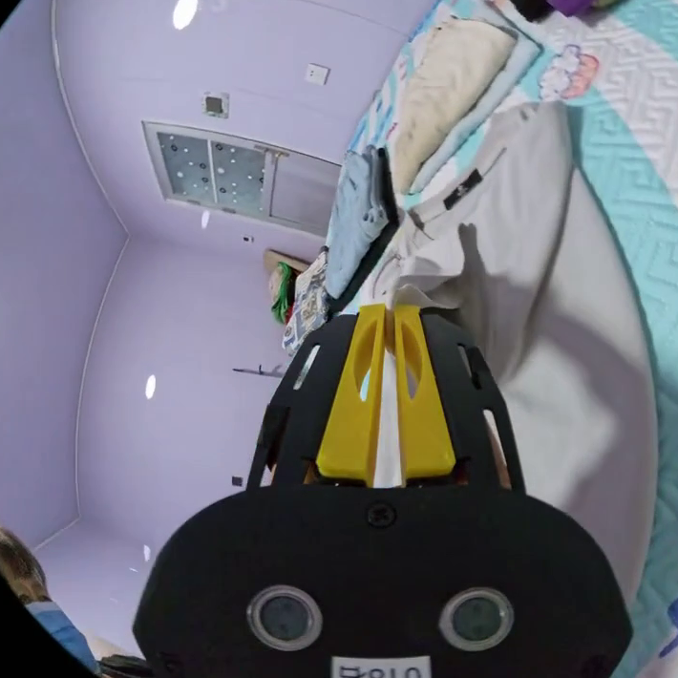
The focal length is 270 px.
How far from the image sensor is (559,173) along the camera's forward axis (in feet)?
0.42

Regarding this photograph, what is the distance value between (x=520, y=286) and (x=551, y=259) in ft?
0.11

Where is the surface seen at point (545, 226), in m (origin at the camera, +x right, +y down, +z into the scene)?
(0.151, -0.082, 0.149)

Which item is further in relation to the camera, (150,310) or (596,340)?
(150,310)

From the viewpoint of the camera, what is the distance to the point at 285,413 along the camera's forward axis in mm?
79

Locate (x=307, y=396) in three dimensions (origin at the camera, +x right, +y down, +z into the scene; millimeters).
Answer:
(-10, 17, 82)

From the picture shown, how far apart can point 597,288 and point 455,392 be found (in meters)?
0.14

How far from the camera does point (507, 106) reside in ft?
0.64

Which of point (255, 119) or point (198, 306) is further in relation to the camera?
point (198, 306)

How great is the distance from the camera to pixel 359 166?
60.2 centimetres

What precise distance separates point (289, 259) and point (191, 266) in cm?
120.1

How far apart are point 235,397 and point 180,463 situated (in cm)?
89.1

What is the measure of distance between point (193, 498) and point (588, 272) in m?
3.16

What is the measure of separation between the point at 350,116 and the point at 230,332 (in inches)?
89.15

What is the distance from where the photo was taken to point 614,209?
10.0 centimetres

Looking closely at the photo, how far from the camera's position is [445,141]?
303 millimetres

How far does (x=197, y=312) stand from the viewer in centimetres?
270.5

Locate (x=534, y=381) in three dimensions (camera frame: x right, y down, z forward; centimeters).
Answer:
(13.7, 3.4, 15.9)

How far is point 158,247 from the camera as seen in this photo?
2703 mm

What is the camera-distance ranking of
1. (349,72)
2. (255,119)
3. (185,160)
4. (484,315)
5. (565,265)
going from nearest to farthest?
(565,265)
(484,315)
(349,72)
(255,119)
(185,160)

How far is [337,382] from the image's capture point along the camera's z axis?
8.5 centimetres

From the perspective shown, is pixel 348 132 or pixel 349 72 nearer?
pixel 349 72

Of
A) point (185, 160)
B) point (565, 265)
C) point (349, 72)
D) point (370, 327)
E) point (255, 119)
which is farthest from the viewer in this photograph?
point (185, 160)
